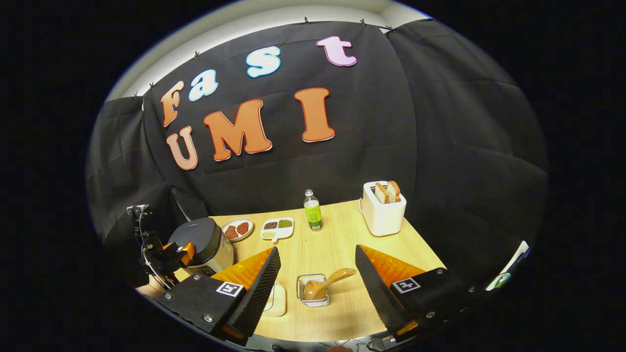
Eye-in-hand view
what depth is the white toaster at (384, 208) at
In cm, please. 46.6cm
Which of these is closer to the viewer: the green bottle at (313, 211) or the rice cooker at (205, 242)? The rice cooker
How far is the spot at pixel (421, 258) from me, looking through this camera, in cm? 35.5cm
